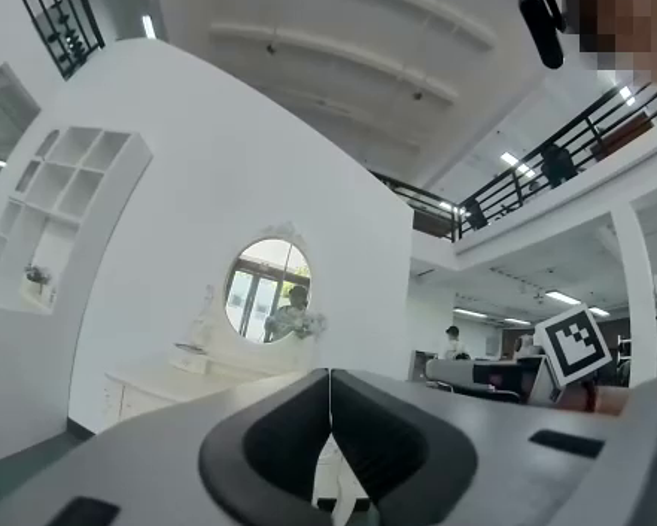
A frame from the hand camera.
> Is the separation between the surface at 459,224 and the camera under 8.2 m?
Yes.
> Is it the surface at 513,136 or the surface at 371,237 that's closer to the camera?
The surface at 371,237 is nearer the lens.
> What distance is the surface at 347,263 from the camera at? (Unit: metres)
1.29 m or so.
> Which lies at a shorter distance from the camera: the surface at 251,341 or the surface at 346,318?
Closer: the surface at 251,341
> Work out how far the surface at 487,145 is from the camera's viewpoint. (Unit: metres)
The depth is 4.06 m.
